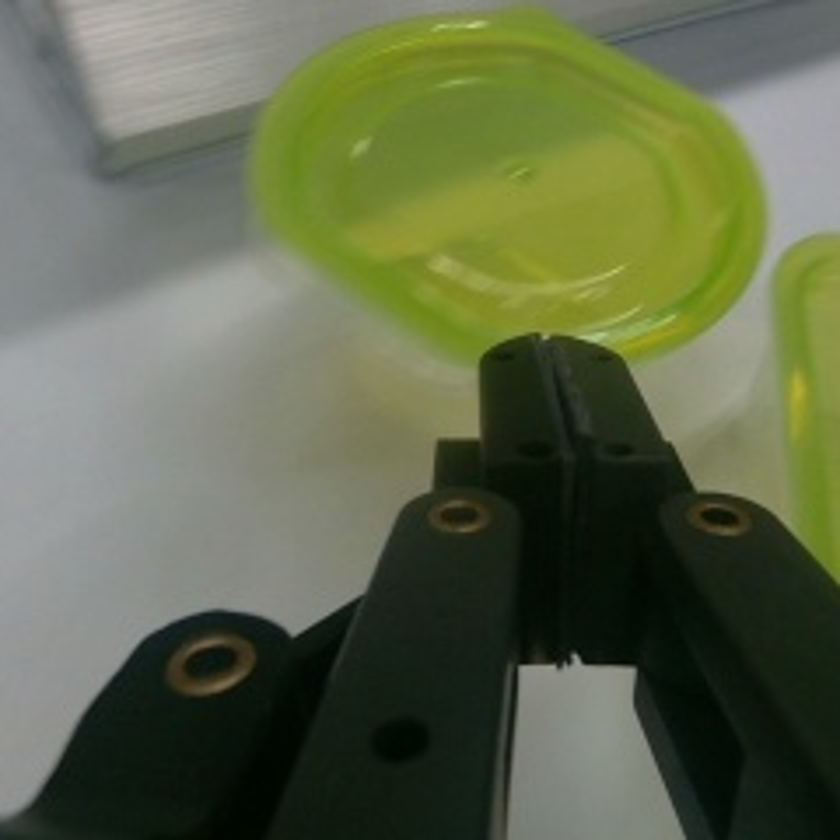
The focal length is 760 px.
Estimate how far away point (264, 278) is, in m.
0.210
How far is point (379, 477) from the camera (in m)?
0.183
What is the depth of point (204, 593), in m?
0.162
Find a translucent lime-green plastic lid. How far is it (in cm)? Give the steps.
Pixel: (600, 176)
Opposite edges: (299, 71), (727, 309)
Span in pixels = √((727 - 299)² + (309 - 71)²) = 490 px
Actual span ≈ 12.0 cm
Depth = focal length · actual span / span in pixels = 760 · 12.0 / 490 = 18.6 cm
